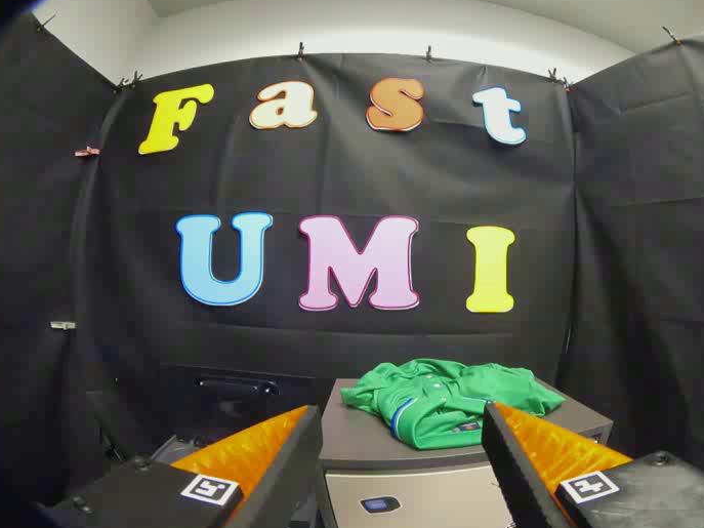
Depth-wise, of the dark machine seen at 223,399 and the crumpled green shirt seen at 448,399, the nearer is the crumpled green shirt.
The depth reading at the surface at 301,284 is 979 mm.
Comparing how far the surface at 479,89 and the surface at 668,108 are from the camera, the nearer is the surface at 668,108.
